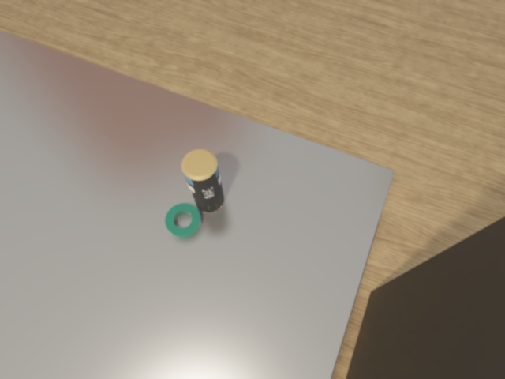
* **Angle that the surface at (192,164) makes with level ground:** 0 degrees
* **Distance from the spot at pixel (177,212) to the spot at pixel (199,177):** 126 mm
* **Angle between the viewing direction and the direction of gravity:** 25 degrees
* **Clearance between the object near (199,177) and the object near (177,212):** 5 mm
